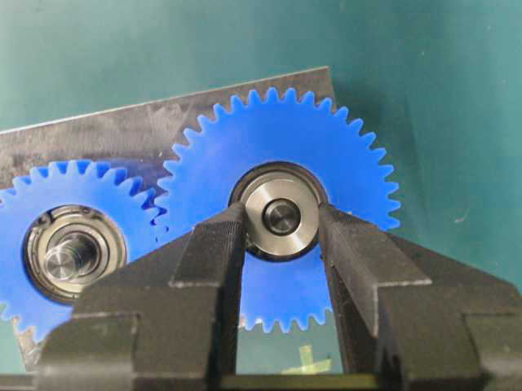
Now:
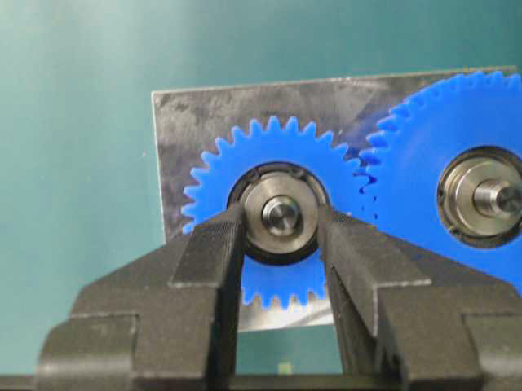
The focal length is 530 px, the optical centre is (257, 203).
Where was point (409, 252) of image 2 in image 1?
on the gripper
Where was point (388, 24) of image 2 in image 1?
[210, 34]
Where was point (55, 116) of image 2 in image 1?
out of view
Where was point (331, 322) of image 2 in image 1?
hidden
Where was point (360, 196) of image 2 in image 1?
[151, 228]
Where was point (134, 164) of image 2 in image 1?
out of view
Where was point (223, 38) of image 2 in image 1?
[46, 69]
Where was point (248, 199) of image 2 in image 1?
[39, 246]
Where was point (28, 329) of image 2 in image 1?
out of view
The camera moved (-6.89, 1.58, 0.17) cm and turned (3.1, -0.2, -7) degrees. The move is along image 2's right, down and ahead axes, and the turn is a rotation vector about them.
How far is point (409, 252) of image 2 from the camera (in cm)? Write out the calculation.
Match in image 1: it moves with the camera, so can't triangulate
Estimated depth ≈ 10.7 cm
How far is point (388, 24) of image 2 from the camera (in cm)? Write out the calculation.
Match in image 1: (210, 34)
Lens distortion: small
With the camera's turn undone = (210, 34) rotated by (-3.1, 0.2, 7) degrees = (231, 61)
Shift in x = 231 - 388 = -157 px
Pixels from centre = 231 - 257 = -26 px
Depth = (focal length · move right - pixels from centre · move ahead) / shift = (530 · (-6.89) - (-26) · 0.17) / (-157) = (-3651.7 - (-4.42)) / (-157) = -3647.28 / (-157) = 23.2 cm
